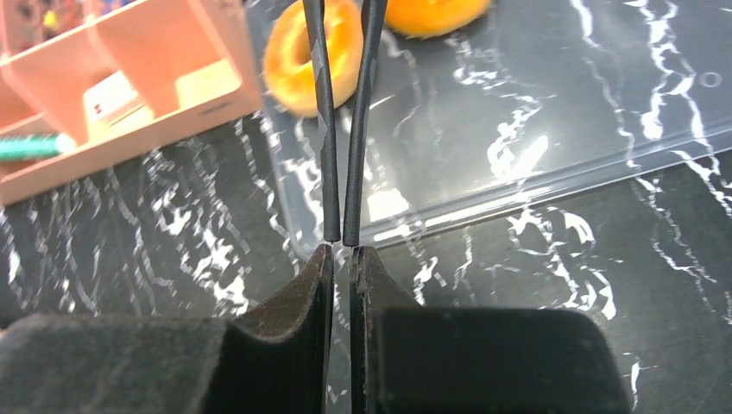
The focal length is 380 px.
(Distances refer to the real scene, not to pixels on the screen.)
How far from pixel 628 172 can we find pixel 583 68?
3.33 inches

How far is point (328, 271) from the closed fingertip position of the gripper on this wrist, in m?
0.03

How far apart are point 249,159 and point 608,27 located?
30.4cm

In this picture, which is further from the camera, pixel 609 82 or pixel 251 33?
pixel 251 33

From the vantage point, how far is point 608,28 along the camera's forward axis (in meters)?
0.28

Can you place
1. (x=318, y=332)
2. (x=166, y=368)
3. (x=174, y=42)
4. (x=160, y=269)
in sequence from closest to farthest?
1. (x=166, y=368)
2. (x=318, y=332)
3. (x=174, y=42)
4. (x=160, y=269)

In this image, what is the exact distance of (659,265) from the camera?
0.26 metres

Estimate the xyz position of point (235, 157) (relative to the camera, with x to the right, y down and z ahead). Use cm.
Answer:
(-11.7, -4.8, 33.3)

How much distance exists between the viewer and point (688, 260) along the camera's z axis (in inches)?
9.91

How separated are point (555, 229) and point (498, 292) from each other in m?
0.06

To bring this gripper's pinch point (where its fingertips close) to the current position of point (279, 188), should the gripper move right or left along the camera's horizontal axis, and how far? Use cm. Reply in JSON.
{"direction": "left", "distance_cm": 6.6}

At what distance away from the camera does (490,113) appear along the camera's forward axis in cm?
29.0

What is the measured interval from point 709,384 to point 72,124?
52.1 centimetres

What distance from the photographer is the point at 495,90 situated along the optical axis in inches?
11.44

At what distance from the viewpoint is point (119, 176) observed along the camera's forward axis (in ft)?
1.18

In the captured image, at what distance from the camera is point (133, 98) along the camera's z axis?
31.4 centimetres

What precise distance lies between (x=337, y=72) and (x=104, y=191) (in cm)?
26.2

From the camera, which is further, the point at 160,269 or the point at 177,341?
the point at 160,269

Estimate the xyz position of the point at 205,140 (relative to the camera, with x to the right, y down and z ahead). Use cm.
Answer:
(-14.7, -6.5, 34.2)

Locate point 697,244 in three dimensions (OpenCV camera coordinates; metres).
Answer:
(0.225, 0.023, 0.252)

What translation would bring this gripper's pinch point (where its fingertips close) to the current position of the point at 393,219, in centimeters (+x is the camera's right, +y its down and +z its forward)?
(2.9, -1.0, 14.8)

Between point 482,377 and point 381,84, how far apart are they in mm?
305

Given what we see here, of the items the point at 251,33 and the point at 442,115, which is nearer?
the point at 442,115

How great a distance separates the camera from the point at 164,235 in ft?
1.12

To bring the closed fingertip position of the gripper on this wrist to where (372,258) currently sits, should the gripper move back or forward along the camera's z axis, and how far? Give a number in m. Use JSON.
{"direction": "back", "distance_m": 0.024}

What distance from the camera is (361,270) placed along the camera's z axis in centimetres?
11.2

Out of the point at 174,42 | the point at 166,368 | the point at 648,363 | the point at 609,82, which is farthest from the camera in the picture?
the point at 174,42
